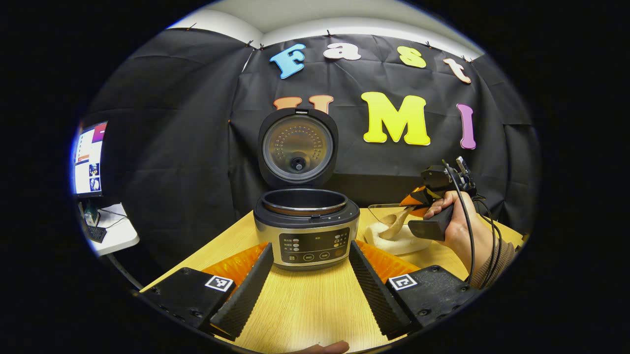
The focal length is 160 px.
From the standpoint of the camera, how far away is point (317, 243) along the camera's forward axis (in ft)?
0.73

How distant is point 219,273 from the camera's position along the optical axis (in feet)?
0.24

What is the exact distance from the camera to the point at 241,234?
0.39 m

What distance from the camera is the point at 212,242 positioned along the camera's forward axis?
1.041 feet

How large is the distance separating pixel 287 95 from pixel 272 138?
0.48 metres

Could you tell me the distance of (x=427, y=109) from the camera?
1.627 ft

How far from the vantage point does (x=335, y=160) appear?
0.42 metres

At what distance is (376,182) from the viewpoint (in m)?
0.63

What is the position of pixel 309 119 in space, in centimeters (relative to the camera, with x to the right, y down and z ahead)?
(-1.1, -16.5, 35.8)

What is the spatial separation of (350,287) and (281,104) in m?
0.81

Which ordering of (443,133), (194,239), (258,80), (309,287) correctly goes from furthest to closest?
(258,80) > (194,239) > (443,133) > (309,287)

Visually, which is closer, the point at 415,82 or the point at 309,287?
the point at 309,287

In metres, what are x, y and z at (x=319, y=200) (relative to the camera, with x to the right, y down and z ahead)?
(0.013, 0.063, 0.389)

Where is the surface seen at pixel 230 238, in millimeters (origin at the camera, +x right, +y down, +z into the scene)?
(-235, 188, 359)

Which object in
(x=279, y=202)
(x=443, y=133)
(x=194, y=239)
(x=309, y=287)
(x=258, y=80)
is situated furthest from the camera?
(x=258, y=80)

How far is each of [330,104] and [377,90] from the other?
0.23 m

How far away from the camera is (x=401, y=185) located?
0.61 m

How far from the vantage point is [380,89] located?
0.55 m

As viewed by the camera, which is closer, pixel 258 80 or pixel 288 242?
pixel 288 242

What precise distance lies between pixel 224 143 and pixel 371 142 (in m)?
0.71

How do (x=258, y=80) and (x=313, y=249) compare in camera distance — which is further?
(x=258, y=80)

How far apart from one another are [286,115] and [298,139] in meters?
0.08

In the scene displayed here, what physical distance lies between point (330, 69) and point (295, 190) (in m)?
0.72
